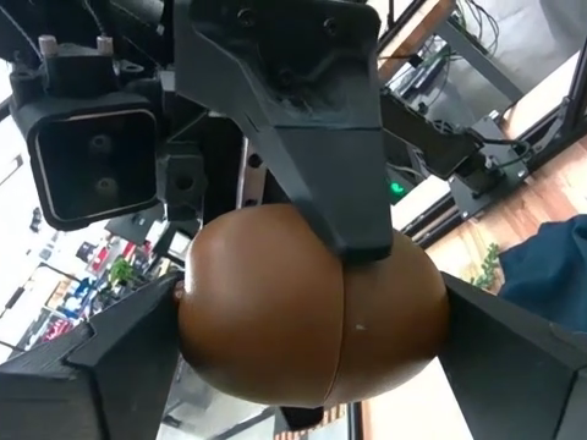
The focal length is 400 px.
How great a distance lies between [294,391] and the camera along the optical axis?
0.272 ft

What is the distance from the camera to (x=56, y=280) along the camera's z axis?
422.8 cm

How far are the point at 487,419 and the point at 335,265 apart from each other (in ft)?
0.144

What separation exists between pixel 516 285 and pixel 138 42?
21.57 inches

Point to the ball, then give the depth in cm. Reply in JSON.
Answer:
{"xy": [270, 303], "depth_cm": 7.8}

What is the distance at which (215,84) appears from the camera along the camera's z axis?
110mm

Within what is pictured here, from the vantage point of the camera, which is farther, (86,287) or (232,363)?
(86,287)

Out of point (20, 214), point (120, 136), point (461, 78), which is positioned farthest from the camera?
point (20, 214)

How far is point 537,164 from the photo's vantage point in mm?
656

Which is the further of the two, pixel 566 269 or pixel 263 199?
pixel 566 269

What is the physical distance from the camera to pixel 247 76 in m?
0.101

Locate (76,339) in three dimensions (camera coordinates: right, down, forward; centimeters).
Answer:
(-3.7, 2.0, 6.5)

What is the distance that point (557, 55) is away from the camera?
78.09 inches

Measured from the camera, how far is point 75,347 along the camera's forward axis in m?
0.062

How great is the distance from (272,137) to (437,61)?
3.017 meters

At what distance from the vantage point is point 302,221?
8.7 centimetres

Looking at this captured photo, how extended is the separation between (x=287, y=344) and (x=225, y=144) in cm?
9.4

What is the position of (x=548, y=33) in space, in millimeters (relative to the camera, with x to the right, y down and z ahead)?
(1339, -981, 2126)
